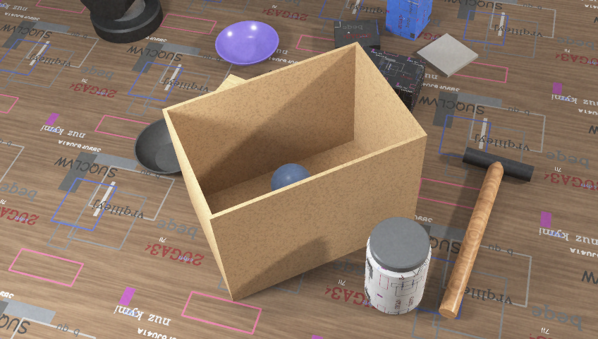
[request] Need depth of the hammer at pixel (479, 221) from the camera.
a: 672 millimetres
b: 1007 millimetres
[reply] b: 1007 millimetres
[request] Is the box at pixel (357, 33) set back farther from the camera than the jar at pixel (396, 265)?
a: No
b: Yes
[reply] b: Yes
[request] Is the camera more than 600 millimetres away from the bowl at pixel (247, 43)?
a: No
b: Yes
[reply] b: Yes
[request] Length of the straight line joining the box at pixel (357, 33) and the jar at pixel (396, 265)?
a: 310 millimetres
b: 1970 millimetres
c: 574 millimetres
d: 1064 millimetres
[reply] c: 574 millimetres
